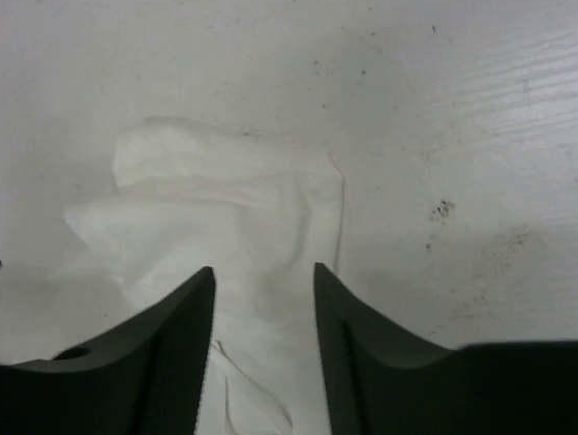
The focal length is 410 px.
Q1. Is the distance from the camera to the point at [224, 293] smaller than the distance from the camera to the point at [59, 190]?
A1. yes

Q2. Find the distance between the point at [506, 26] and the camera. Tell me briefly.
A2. About 16.7 centimetres from the camera.

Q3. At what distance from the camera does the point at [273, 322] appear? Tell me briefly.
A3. Somewhere near 23.5 centimetres.

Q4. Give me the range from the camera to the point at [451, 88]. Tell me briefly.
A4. 17.9 centimetres from the camera.

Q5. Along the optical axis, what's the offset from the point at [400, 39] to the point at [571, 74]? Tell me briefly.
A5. Roughly -3.1 centimetres.

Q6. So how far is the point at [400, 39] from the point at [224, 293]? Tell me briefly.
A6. Around 17.0 centimetres, point to point.

